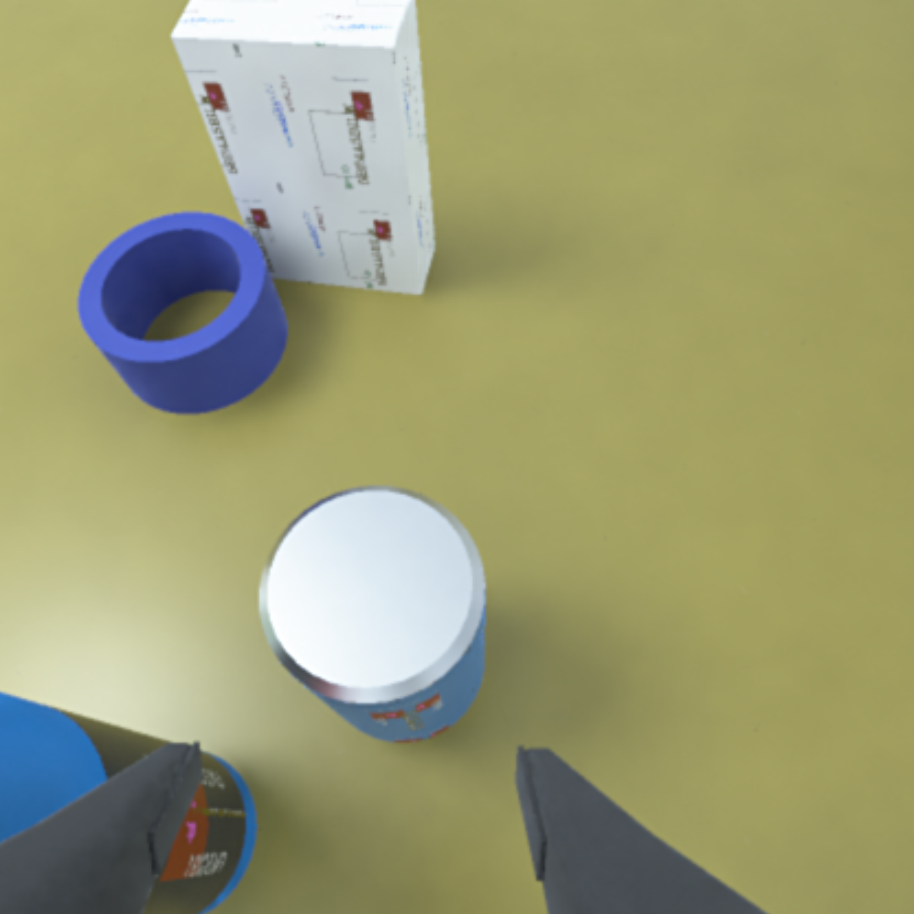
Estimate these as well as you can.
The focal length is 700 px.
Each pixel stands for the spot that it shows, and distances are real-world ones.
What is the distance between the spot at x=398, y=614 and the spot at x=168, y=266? 289 mm
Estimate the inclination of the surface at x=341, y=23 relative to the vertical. 90 deg
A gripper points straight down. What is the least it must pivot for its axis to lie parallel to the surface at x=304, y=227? 0 deg
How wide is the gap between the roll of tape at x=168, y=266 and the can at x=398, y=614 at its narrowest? 138 mm
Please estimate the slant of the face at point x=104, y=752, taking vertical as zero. 0 deg
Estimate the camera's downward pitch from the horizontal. 61 deg
